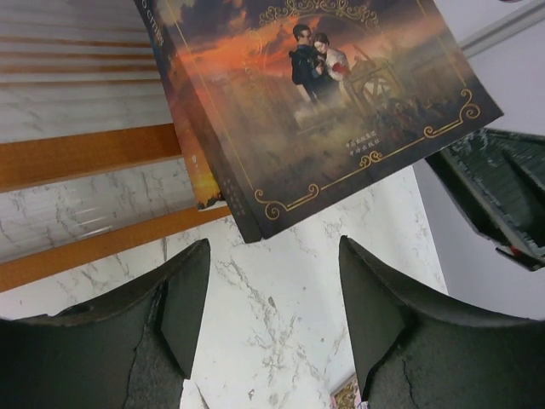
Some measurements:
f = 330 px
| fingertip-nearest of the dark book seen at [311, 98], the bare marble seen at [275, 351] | The dark book. |
